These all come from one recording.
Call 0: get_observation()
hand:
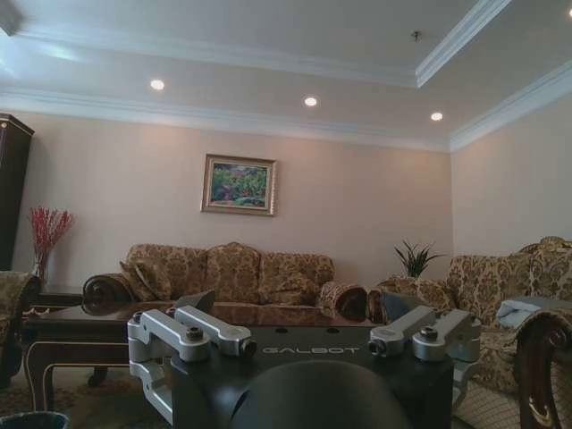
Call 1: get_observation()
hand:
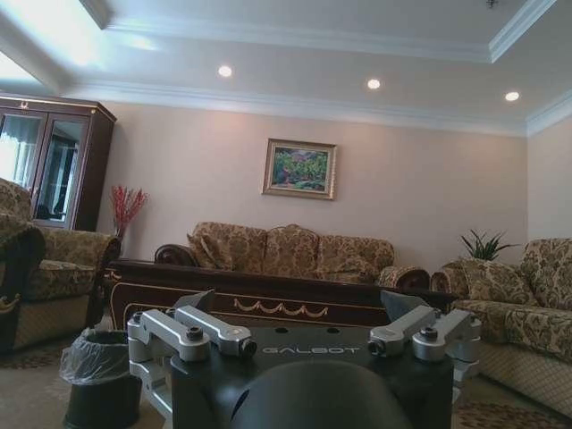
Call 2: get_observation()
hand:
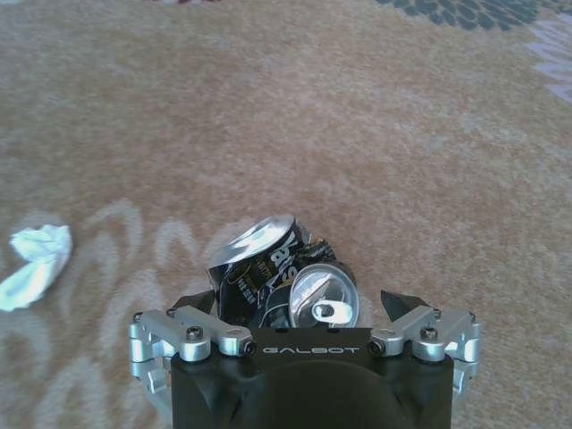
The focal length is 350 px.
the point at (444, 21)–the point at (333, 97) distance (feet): 1
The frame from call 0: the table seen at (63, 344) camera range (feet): 5
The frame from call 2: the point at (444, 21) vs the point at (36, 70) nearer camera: point at (36, 70)
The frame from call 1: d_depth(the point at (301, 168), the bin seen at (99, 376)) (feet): 9
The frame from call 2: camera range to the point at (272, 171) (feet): 1
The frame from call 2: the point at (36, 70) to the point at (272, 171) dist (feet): 1
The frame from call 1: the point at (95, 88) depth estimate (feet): 13
